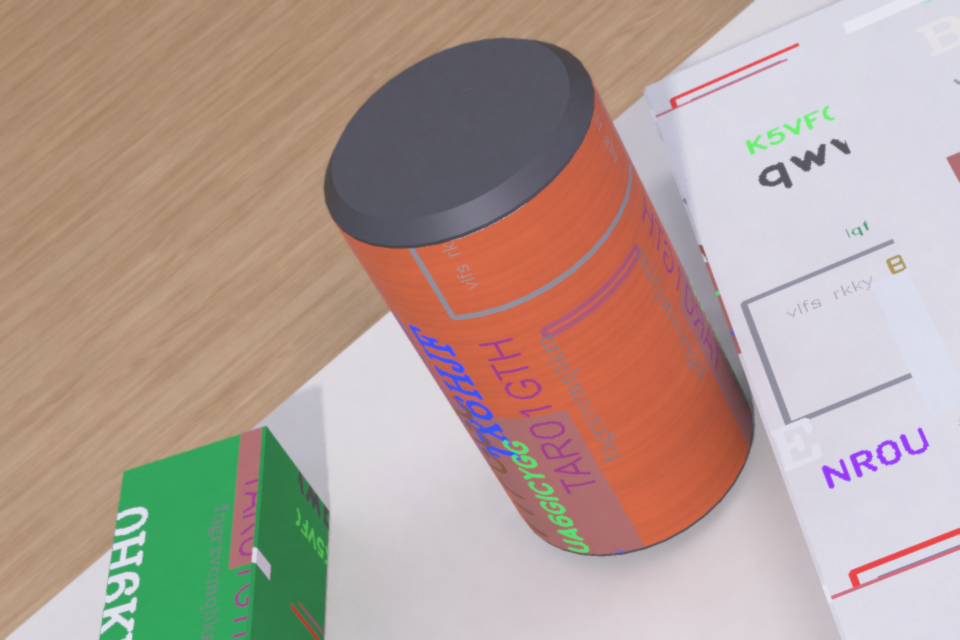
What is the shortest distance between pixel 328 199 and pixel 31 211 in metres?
1.963

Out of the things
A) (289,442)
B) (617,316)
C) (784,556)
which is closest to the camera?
(617,316)

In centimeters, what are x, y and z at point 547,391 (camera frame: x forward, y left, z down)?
(46.1, -1.5, 1.6)

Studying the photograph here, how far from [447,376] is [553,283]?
0.043m

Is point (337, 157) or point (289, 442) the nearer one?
point (337, 157)

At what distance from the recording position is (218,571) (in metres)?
0.504

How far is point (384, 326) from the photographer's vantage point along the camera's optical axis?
1.989 feet

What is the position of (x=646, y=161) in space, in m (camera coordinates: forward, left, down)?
(0.609, -0.050, -0.048)

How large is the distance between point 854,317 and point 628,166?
0.234 ft

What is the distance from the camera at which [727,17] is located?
6.765ft

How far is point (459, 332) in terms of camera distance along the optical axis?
1.477ft

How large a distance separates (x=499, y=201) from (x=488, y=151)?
0.015 metres

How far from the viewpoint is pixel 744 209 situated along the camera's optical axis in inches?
20.67

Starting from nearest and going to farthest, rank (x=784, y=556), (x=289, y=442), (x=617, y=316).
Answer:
1. (x=617, y=316)
2. (x=784, y=556)
3. (x=289, y=442)

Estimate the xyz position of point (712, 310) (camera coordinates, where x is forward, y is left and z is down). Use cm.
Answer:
(55.4, -6.4, -0.3)

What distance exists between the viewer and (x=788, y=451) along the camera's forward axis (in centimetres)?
46.3

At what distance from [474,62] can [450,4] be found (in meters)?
1.853

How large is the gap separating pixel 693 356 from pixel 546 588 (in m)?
0.075

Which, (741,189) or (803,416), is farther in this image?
(741,189)

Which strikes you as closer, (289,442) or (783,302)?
(783,302)

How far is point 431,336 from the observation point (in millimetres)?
457

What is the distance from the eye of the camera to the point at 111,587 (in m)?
0.516

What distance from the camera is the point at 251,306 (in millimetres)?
2056
